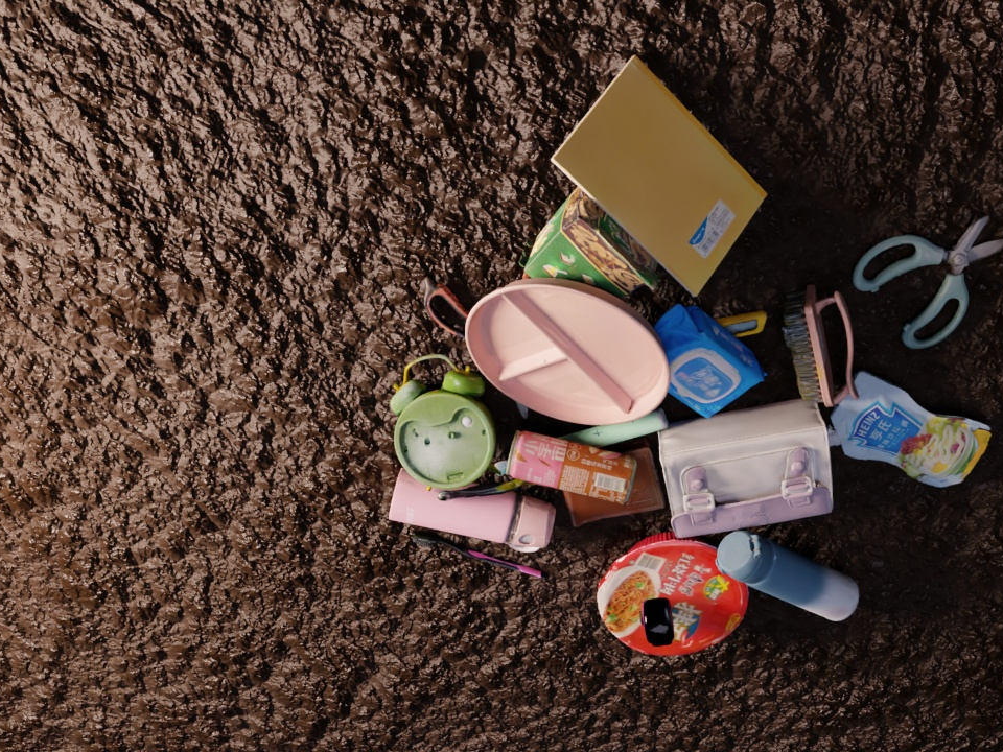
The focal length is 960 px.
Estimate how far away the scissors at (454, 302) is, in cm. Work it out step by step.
Opposite edges: (423, 294), (529, 410)
Real span across the line of sight ≈ 18.0 cm
Span in the image = √((529 - 423)² + (410 - 294)²) = 157 px
Distance from the camera = focal length × real span / span in the image = 960 × 18.0 / 157 = 110.1 cm
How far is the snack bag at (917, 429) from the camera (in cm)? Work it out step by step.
Opposite edges: (837, 405), (975, 466)
Real span across the line of sight ≈ 18.3 cm
Span in the image = √((975 - 837)² + (466 - 405)²) = 151 px
Distance from the camera = focal length × real span / span in the image = 960 × 18.3 / 151 = 116.3 cm
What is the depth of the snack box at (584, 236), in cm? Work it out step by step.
Opposite edges: (558, 209), (656, 288)
Real span across the line of sight ≈ 13.3 cm
Span in the image = √((656 - 558)² + (288 - 209)²) = 126 px
Distance from the camera = focal length × real span / span in the image = 960 × 13.3 / 126 = 101.3 cm
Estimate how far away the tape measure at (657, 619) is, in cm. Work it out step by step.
Opposite edges: (654, 597), (660, 646)
Real span across the line of sight ≈ 6.1 cm
Span in the image = √((660 - 654)² + (646 - 597)²) = 49 px
Distance from the camera = focal length × real span / span in the image = 960 × 6.1 / 49 = 119.5 cm
